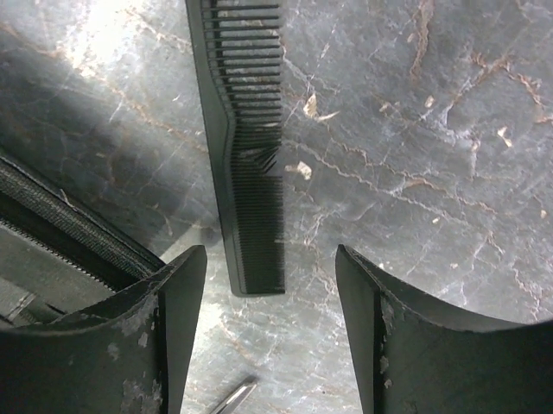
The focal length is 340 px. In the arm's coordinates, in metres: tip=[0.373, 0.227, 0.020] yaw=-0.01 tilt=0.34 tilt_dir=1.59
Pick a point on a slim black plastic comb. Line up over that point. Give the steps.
Slim black plastic comb: at (235, 38)
Where the gripper would land: (270, 245)
Error right in the image ≈ -0.011 m
Error up in the image ≈ 0.086 m
Image right, in the arm's axes = (cos(yaw), sin(yaw)) = (cos(-0.01), sin(-0.01)) = (1.000, -0.010)
Image up, in the arm's axes = (-sin(yaw), cos(yaw)) = (0.010, 1.000)
Move = error right * image right + error up * image up = -0.011 * (1.000, -0.010) + 0.086 * (0.010, 1.000) = (-0.010, 0.086) m
Target = tip + move = (0.373, 0.227) + (-0.010, 0.086) = (0.363, 0.313) m
Length of the move = sqrt((-0.010)^2 + 0.086^2) = 0.087 m
Already lined up (within 0.02 m)? 0.087 >= 0.02, so no
